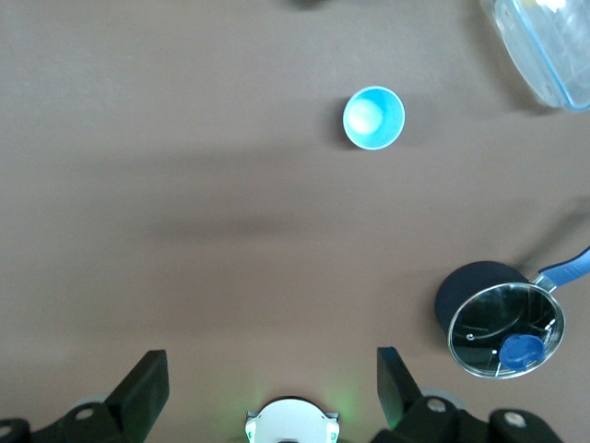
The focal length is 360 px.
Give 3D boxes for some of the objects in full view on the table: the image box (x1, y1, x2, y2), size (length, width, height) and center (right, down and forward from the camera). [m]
light blue cup: [343, 86, 405, 150]; [0.083, 0.075, 0.051]; [0.109, -0.145, 0.502] m

